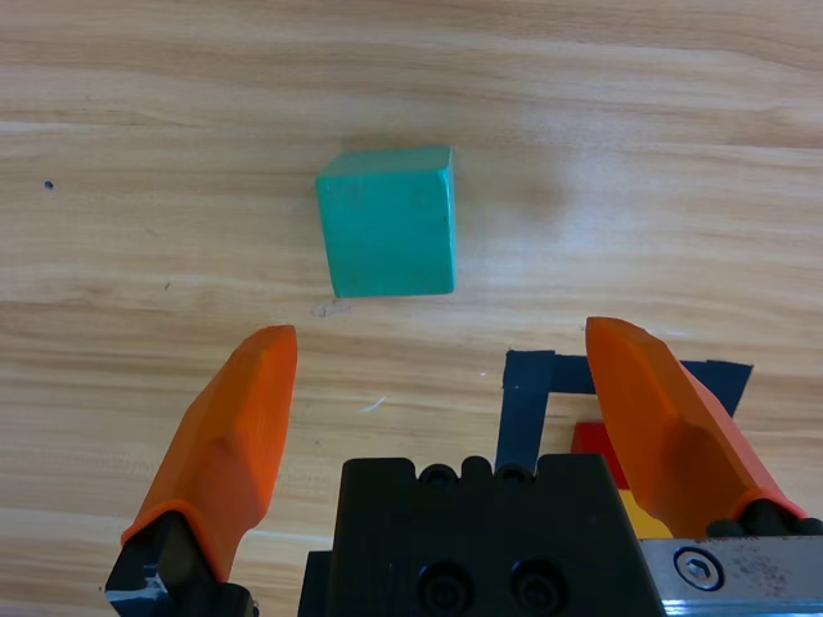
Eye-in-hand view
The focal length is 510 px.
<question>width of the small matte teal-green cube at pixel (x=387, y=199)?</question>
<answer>0.040 m.</answer>
